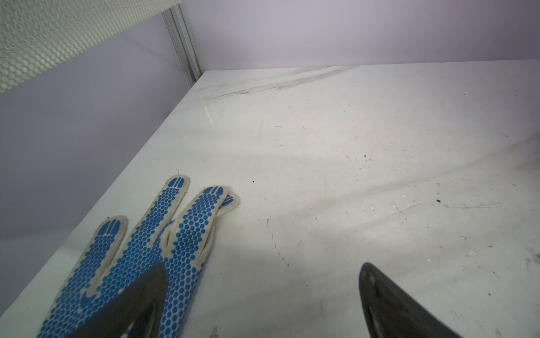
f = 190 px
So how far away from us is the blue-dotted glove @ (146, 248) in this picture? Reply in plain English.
Approximately 6.7 inches.
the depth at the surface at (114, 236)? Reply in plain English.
That's 7.2 inches.
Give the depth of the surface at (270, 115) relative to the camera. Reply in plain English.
11.2 inches, roughly.
